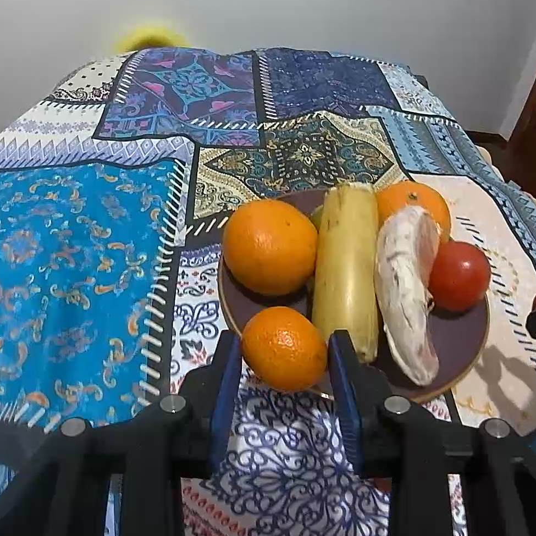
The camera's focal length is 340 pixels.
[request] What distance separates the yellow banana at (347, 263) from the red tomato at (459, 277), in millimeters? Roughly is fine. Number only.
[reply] 84
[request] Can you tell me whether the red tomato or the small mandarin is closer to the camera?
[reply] small mandarin
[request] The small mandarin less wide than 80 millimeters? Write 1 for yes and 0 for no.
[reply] 1
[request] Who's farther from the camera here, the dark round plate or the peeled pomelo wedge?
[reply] dark round plate
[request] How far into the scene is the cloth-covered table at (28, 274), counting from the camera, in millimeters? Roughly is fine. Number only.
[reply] 184
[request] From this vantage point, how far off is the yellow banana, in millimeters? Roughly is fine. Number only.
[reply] 180
